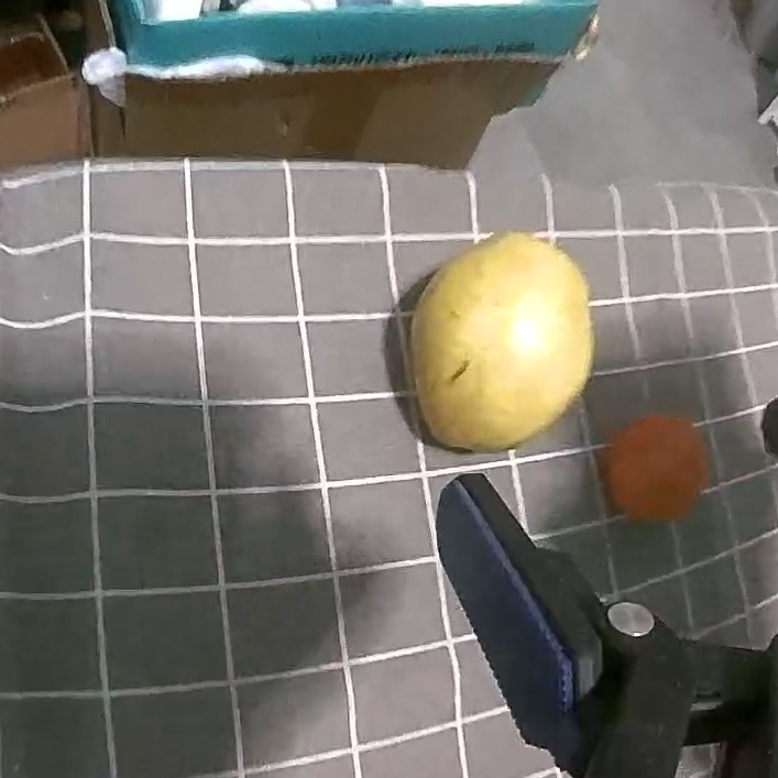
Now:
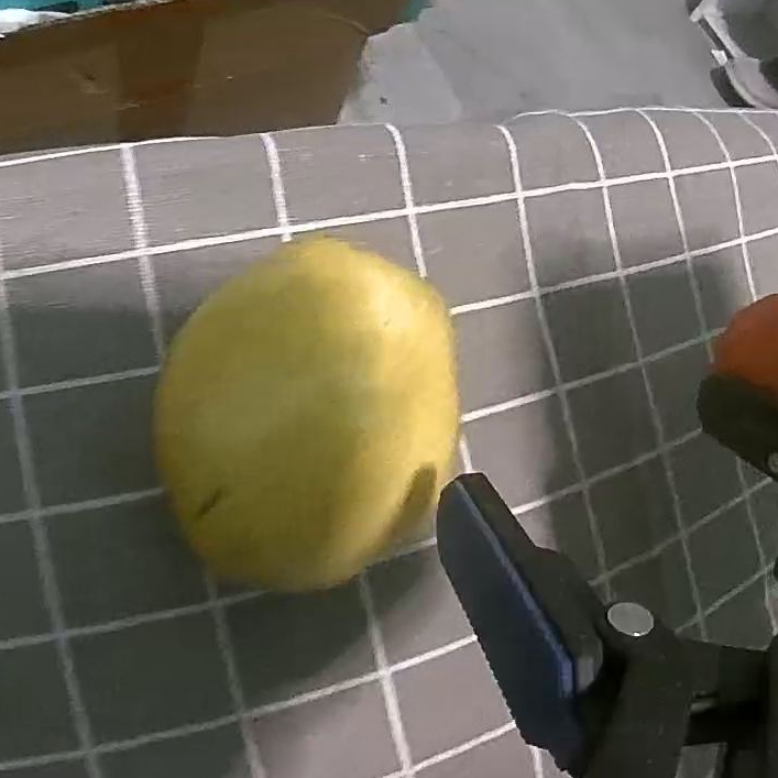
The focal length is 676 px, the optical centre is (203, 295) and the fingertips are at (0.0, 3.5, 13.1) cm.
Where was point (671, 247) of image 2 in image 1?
[720, 283]
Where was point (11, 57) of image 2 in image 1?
[233, 95]
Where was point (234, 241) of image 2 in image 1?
[445, 239]
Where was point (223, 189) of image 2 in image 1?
[440, 204]
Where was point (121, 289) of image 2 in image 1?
[372, 261]
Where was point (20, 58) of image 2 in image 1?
[239, 97]
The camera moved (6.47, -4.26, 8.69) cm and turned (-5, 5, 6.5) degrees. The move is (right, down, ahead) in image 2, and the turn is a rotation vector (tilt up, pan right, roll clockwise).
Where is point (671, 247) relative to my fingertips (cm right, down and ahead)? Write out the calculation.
Match in image 1: (720, 283)
Lens distortion: too large to triangulate
Depth ~ 21.1 cm
Right of the camera ~ 17.7 cm
Down from the camera ~ -1.9 cm
Offset = (right, down, depth) - fingertips = (17.7, -1.9, 21.1) - (0.0, 3.5, 13.1) = (17.7, -5.4, 8.0) cm
Between the fingers? no
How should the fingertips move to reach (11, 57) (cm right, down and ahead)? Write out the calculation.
Match in image 1: (233, 95)
Lens distortion: too large to triangulate
Depth ~ 32.0 cm
Right of the camera ~ -9.8 cm
Down from the camera ~ -12.2 cm
Offset = (right, down, depth) - fingertips = (-9.8, -12.2, 32.0) - (0.0, 3.5, 13.1) = (-9.8, -15.7, 18.9) cm
Between the fingers? no
